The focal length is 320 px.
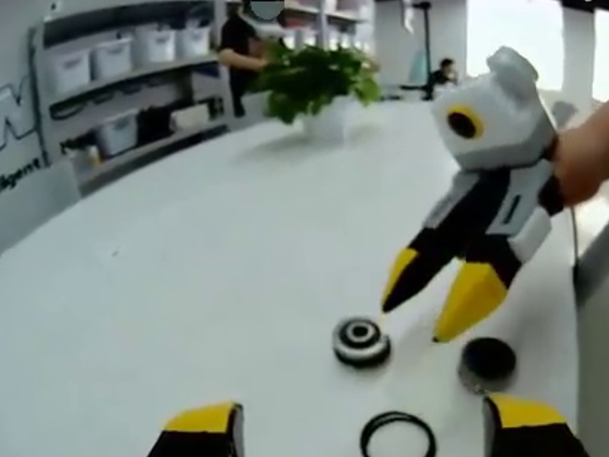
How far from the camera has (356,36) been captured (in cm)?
376.4

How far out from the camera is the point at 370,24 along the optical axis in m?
3.904

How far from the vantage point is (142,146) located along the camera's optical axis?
1.968 m

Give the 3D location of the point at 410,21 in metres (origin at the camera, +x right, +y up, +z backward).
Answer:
(0.612, 1.368, -1.658)

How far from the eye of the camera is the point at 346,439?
0.529 feet

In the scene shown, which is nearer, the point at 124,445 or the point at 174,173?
the point at 124,445

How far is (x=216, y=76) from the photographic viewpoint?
2716mm

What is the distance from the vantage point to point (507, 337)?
7.97 inches

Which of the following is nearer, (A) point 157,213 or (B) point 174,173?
(A) point 157,213

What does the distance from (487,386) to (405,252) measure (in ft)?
0.359

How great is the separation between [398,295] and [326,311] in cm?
8.5

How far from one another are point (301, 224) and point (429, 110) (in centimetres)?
115.6

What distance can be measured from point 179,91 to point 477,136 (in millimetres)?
2926

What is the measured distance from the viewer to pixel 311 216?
17.45 inches

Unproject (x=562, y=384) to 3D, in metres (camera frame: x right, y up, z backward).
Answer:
(0.180, -0.110, -0.149)

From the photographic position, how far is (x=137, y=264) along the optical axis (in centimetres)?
40.4

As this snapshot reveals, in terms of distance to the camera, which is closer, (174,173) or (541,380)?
(541,380)

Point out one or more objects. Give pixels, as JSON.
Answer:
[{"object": "rubber ring", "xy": [399, 447]}]
